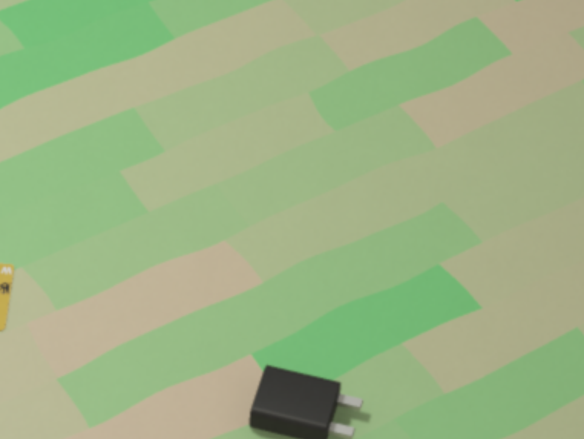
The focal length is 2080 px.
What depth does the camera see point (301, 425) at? 1.24 m.
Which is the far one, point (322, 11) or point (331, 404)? Point (322, 11).
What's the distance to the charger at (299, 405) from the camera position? 1.25 m.
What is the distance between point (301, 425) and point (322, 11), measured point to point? 0.38 m.
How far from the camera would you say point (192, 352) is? 1.30 m.
